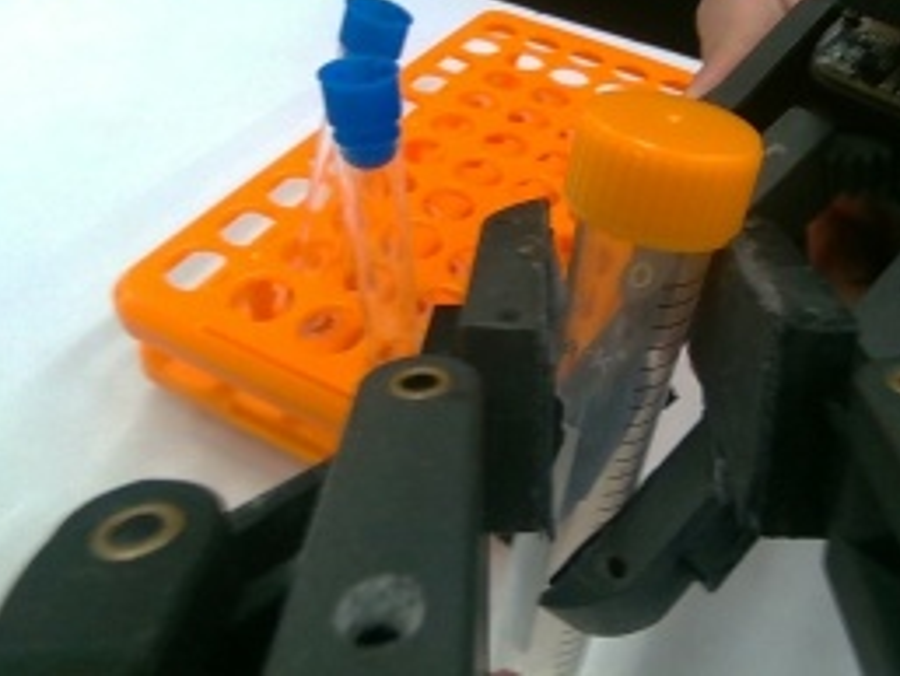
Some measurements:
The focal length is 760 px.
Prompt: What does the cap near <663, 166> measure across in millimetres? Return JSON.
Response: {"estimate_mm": 20}

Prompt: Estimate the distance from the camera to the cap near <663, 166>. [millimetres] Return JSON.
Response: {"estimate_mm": 80}

